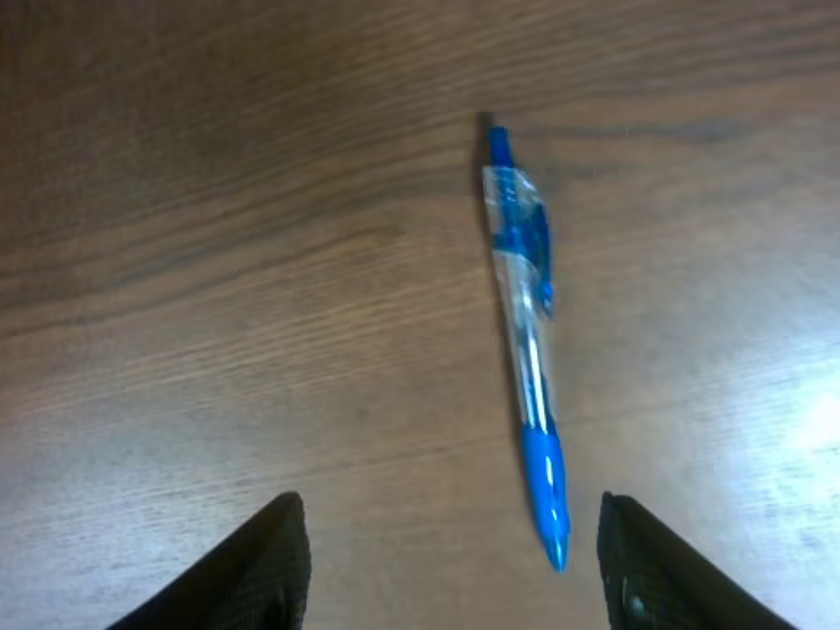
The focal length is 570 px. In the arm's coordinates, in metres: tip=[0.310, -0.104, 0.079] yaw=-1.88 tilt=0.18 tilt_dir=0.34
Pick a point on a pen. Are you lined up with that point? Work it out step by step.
Pen: pixel (515, 203)
Going straight down, the gripper lands at: (489, 346)
Gap right in the picture ≈ 0.007 m
Gap up in the picture ≈ 0.045 m
Picture right, in the arm's axes = (cos(yaw), sin(yaw)) = (cos(-1.88), sin(-1.88)) = (-0.304, -0.953)
Picture up, in the arm's axes = (-sin(yaw), cos(yaw)) = (0.953, -0.304)
Move = gap right · picture right + gap up · picture up = 0.007 · (-0.304, -0.953) + 0.045 · (0.953, -0.304) = (0.041, -0.020) m
Goal = tip + move = (0.310, -0.104) + (0.041, -0.020) = (0.351, -0.124) m
Distance to move = √(0.041² + (-0.020)²) = 0.046 m
Lined up (within 0.02 m)? 0.046 ≥ 0.02, so no
